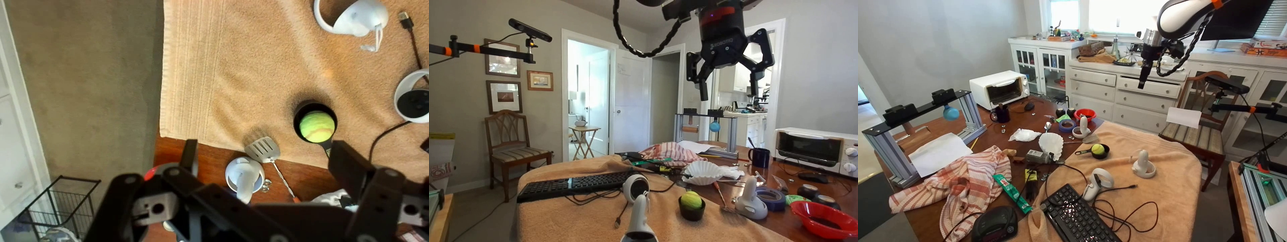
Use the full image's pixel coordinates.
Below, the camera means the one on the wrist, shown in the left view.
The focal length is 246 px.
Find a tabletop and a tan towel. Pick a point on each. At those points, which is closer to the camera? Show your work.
Tabletop: pixel (215, 161), depth ≈ 59.2 cm
Tan towel: pixel (251, 73), depth ≈ 48.9 cm
Compare the depths: 48.9 < 59.2
Closer: tan towel
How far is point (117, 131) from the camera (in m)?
1.509
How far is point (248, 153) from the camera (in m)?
0.552
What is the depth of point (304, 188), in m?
0.596
